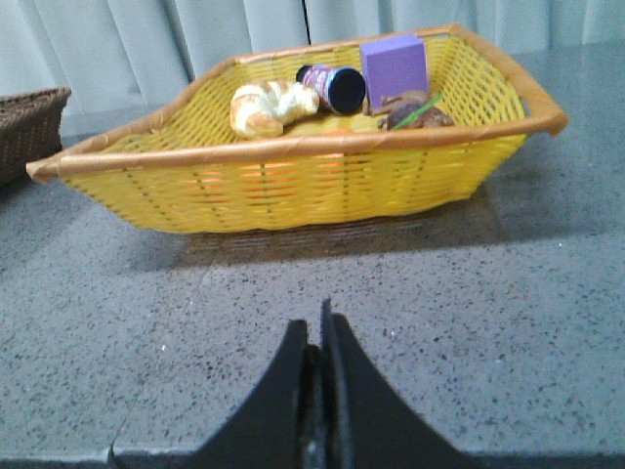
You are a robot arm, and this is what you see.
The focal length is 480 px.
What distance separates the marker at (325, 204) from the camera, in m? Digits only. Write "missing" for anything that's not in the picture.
missing
In the actual world, the point at (169, 165) is how far from the yellow basket at (294, 176), in m? Digits only. Write "missing" for anything that's not in the picture.
0.067
